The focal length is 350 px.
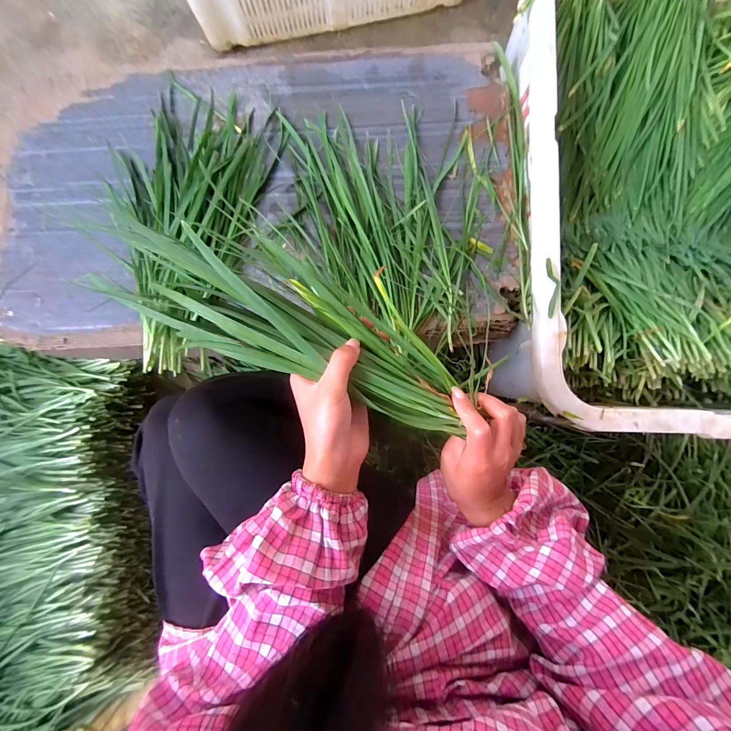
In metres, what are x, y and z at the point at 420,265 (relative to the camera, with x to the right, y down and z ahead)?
(0.073, -0.134, 0.476)

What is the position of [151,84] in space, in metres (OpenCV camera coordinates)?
(-0.318, -0.417, 0.526)

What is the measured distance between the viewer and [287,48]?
2.795 feet

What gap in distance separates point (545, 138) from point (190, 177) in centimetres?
45.8

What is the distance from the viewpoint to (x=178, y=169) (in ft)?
1.612

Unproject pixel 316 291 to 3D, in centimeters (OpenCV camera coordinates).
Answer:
(-3.7, -5.6, 26.5)

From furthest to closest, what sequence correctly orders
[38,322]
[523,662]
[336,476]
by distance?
[38,322] > [523,662] > [336,476]

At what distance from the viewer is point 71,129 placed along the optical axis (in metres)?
0.528

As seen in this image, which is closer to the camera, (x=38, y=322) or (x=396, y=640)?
(x=396, y=640)

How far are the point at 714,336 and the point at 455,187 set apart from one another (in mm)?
370

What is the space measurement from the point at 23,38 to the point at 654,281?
1.545 metres

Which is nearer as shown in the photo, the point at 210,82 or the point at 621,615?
the point at 621,615

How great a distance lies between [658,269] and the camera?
0.499 meters

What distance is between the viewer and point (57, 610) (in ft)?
1.743

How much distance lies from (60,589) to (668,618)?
0.971 metres

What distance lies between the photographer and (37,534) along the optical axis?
1.855 ft

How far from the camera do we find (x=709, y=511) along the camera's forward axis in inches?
25.05

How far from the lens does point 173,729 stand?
207 millimetres

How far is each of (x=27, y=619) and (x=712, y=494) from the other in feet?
3.775

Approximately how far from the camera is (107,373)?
67.5 cm

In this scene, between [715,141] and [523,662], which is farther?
[715,141]

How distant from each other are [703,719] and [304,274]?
14.12 inches

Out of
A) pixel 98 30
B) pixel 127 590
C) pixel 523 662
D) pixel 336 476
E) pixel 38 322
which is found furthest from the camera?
pixel 98 30
